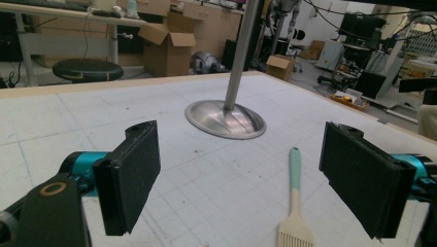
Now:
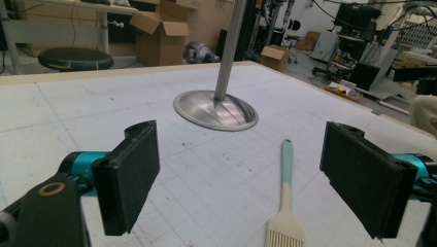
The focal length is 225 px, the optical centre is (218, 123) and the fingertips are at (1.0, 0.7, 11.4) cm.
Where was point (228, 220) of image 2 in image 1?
[241, 223]
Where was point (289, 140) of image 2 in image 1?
[296, 148]
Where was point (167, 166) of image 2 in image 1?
[182, 172]
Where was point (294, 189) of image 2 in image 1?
[303, 195]
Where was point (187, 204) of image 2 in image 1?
[202, 207]
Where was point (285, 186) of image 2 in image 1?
[294, 192]
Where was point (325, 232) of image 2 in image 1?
[333, 235]
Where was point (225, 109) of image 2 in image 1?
[234, 118]
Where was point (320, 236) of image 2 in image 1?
[328, 239]
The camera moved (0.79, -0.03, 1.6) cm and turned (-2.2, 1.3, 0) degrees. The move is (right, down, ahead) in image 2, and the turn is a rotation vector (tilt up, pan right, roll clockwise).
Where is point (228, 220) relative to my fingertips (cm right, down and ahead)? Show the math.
Same point in image 1: (241, 223)
Lens distortion: small
Without the rotation = (241, 223) rotated by (2.2, -1.3, 0) degrees = (236, 213)
Shift in x = 236 - 228 = 8 px, too small to triangulate
Depth ~ 20.1 cm
Right of the camera = (x - centre x) * depth / focal length = (228 - 218) * 20.1 / 225 = 0.9 cm
Down from the camera = (y - centre y) * depth / focal length = (220 - 123) * 20.1 / 225 = 8.7 cm
Offset = (right, down, depth) - fingertips = (0.9, 8.7, 20.1) - (1.0, 0.7, 11.4) = (-0.1, 8.0, 8.7) cm
If I closed now, would that point be between the fingertips? no
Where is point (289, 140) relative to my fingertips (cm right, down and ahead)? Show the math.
Same point in image 1: (296, 148)
Lens distortion: small
Without the rotation = (296, 148) rotated by (2.2, -1.3, 0) degrees = (290, 139)
Shift in x = 290 - 289 = 1 px, too small to triangulate
Depth ~ 33.9 cm
Right of the camera = (x - centre x) * depth / focal length = (289 - 218) * 33.9 / 225 = 10.7 cm
Down from the camera = (y - centre y) * depth / focal length = (140 - 123) * 33.9 / 225 = 2.6 cm
Offset = (right, down, depth) - fingertips = (10.7, 2.6, 33.9) - (1.0, 0.7, 11.4) = (9.7, 1.9, 22.5) cm
If I closed now, would that point be between the fingertips? no
